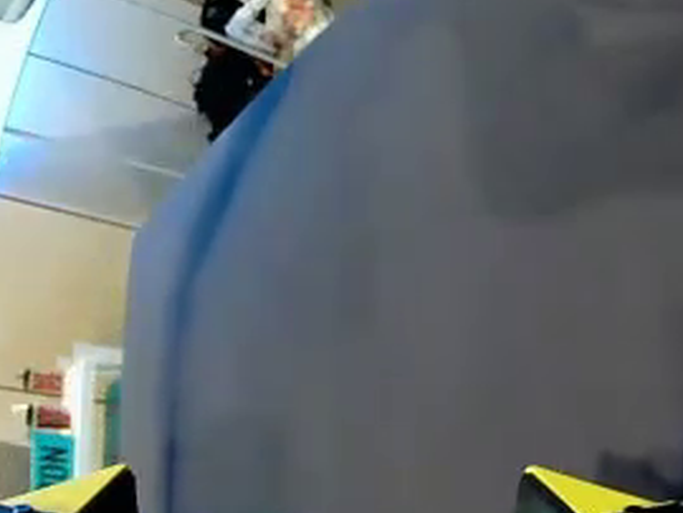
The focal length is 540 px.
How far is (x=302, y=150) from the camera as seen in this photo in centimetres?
66.1

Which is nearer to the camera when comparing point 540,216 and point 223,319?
point 540,216

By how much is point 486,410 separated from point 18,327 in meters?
2.218

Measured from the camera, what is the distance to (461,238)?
0.428 meters

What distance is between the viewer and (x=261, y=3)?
96.00 inches

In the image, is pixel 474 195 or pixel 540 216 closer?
pixel 540 216

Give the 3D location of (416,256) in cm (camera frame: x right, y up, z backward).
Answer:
(6.5, 0.0, -46.5)

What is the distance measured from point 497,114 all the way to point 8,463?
1.888 metres

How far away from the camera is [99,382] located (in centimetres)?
176.1

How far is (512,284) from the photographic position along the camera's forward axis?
37.9 centimetres

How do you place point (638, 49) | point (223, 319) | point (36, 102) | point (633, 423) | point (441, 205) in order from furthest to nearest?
point (36, 102) → point (223, 319) → point (441, 205) → point (638, 49) → point (633, 423)

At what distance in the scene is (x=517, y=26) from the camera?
0.420 m

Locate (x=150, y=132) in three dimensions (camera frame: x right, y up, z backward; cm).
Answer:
(-97.9, 64.5, -258.6)

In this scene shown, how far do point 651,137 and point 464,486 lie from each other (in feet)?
0.925

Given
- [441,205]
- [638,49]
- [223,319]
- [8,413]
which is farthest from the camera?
[8,413]

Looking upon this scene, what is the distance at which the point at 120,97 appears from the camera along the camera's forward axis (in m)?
2.502

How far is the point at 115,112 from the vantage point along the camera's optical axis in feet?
8.134

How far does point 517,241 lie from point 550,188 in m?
0.047

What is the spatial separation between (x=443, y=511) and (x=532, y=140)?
294 mm

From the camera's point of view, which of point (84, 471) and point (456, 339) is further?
point (84, 471)

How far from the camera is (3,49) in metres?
1.647

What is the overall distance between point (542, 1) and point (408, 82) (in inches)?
6.59

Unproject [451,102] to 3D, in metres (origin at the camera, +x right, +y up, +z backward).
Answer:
(0.101, 0.142, -0.470)
